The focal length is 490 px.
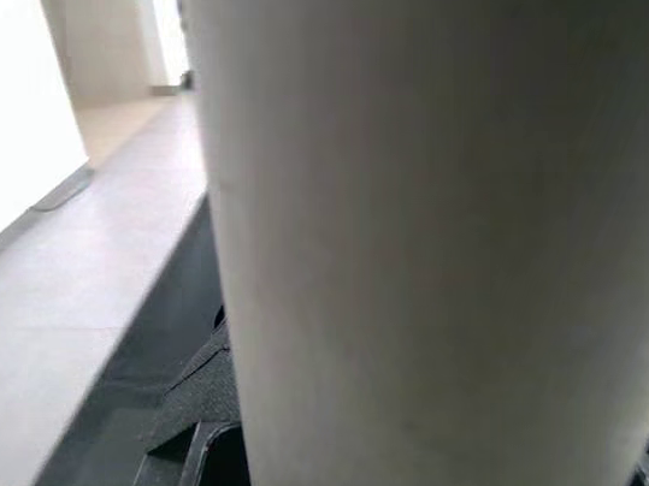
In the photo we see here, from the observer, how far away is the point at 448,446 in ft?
0.178

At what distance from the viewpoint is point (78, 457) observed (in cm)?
20.0

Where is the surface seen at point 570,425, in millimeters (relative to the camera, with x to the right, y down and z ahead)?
(27, 20, 52)

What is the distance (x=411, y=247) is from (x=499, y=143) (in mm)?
12

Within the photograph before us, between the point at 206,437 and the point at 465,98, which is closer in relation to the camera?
the point at 465,98

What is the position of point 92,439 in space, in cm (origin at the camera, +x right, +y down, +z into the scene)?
(-9.7, 8.2, 20.6)

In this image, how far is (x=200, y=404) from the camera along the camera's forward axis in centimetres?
6.8

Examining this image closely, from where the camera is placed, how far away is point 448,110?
0.038m

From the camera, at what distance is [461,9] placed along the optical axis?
3.5cm

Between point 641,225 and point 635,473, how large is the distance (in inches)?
1.54

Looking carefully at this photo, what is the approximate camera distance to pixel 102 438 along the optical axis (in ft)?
0.676

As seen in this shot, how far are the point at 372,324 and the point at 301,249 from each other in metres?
0.010

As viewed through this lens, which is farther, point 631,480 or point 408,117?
point 631,480

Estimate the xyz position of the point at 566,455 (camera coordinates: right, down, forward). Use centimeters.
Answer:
(2.7, 2.4, 5.5)

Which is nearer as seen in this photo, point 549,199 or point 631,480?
point 549,199

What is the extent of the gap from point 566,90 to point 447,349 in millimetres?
26

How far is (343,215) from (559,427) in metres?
0.034

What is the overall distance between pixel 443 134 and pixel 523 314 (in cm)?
1.9

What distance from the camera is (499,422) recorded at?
52 mm

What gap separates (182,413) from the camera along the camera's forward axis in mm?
68

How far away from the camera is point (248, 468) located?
6.5 centimetres
